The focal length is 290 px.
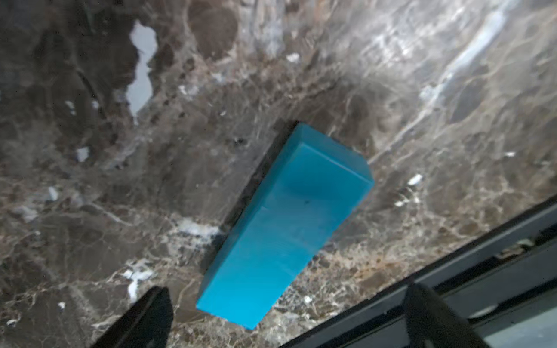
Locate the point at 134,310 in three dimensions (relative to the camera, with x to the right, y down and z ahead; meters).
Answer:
(-0.040, 0.035, 0.087)

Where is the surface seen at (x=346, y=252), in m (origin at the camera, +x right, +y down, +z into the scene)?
(0.030, 0.032, 0.134)

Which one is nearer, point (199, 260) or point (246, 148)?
point (246, 148)

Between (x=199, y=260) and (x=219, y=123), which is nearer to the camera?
(x=219, y=123)

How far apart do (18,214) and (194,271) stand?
7.9 centimetres

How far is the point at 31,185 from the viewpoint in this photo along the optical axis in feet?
0.401

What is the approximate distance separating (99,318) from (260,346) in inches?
3.48

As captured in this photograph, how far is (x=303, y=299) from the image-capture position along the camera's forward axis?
0.499 ft

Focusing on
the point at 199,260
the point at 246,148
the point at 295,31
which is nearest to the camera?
the point at 295,31

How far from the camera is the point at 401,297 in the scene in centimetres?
14.6

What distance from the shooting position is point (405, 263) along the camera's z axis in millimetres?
136

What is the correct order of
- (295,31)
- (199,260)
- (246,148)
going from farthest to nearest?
1. (199,260)
2. (246,148)
3. (295,31)

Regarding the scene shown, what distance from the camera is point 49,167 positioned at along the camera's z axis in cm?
11.7

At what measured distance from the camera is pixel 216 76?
94 millimetres

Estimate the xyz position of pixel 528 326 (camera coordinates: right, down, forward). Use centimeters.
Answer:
(12.3, 6.9, 15.0)

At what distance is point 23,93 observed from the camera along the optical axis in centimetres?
10.0

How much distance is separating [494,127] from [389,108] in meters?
0.038

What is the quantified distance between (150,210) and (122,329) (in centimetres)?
5.3

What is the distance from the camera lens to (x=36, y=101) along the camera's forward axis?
102 millimetres

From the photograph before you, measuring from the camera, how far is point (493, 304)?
14.6 cm

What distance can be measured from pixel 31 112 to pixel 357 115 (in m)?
0.117

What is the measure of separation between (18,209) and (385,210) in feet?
0.511
